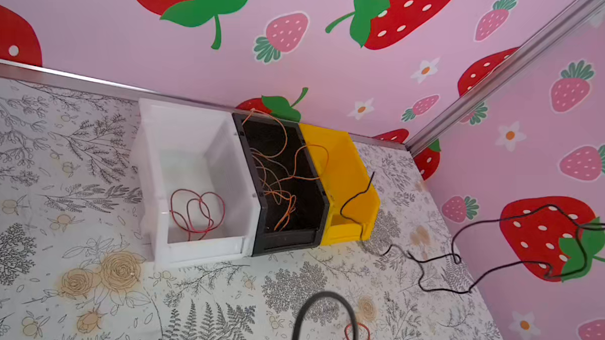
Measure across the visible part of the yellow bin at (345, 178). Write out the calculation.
Physical size ≈ 18.9 cm
Opposite edges: (334, 130), (353, 241)
Size in pixels = √((353 − 334)² + (241 − 130)²) = 113 px
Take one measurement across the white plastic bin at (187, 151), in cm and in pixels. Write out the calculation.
Physical size ≈ 18.6 cm
Opposite edges: (184, 105), (206, 263)
Size in pixels = √((206 − 184)² + (263 − 105)²) = 160 px
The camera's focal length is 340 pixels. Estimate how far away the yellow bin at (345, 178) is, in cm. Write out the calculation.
Depth = focal length × physical size / size in pixels = 340 × 18.9 / 113 = 56.9 cm
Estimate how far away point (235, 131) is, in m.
0.455
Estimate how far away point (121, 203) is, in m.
0.404
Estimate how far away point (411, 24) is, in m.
0.595
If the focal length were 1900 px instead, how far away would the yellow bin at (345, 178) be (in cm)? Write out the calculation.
Depth = focal length × physical size / size in pixels = 1900 × 18.9 / 113 = 317.8 cm
